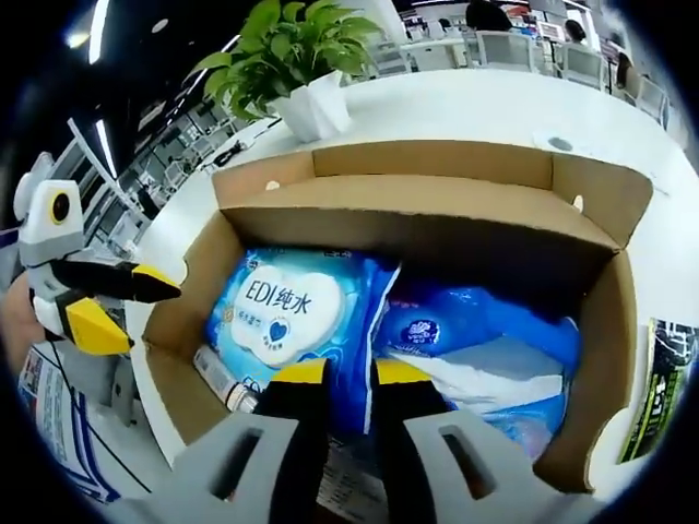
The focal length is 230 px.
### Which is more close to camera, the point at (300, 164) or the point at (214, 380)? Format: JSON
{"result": "point at (214, 380)"}

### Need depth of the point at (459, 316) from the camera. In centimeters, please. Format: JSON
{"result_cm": 10.1}

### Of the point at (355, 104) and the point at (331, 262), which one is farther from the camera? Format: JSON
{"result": "point at (355, 104)"}

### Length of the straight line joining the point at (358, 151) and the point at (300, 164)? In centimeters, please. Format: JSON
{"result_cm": 8.0}

